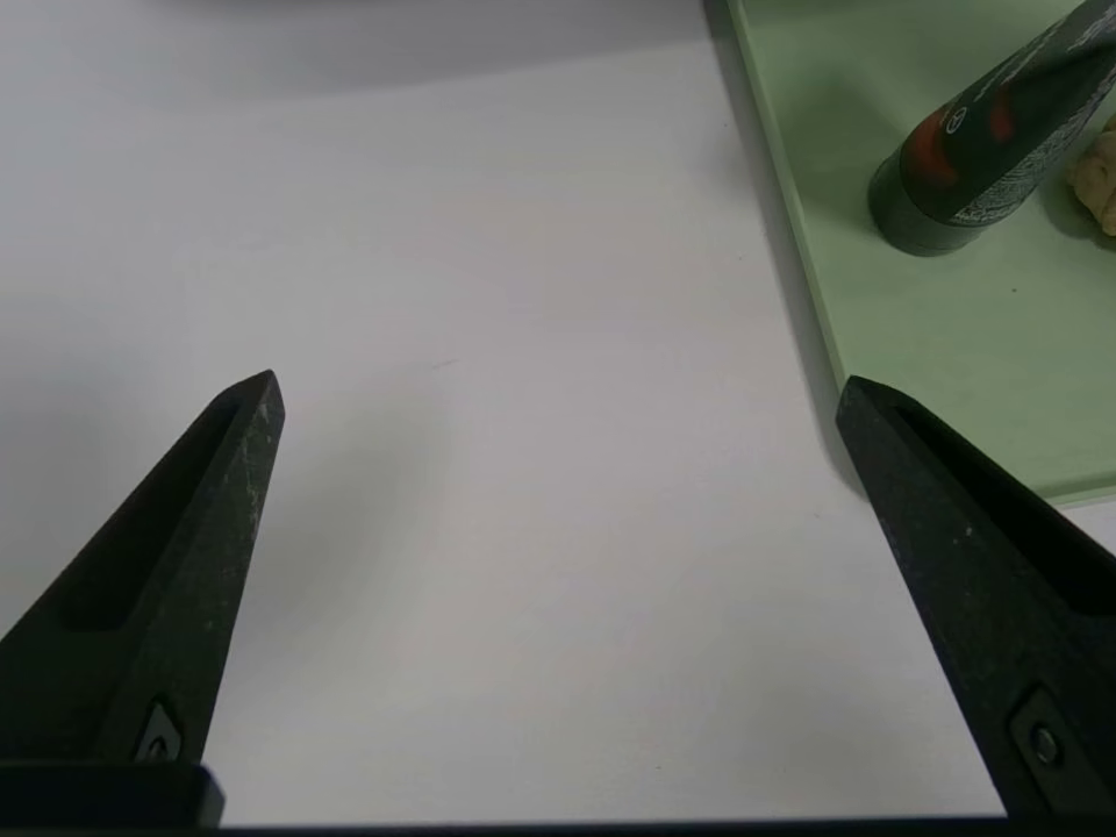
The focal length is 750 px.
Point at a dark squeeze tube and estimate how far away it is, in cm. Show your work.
Pixel: (979, 152)
Opposite edges: (993, 70), (1058, 158)
Size in pixels = √((1058 - 993)² + (158 - 70)²) = 109 px
Actual size ≈ 3.5 cm
Distance = focal length × actual size / size in pixels = 750 × 3.5 / 109 = 24.1 cm
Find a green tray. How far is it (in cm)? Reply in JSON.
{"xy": [1067, 341], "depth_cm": 29.7}
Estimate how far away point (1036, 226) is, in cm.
30.9
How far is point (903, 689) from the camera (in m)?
0.265
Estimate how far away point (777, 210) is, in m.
0.310
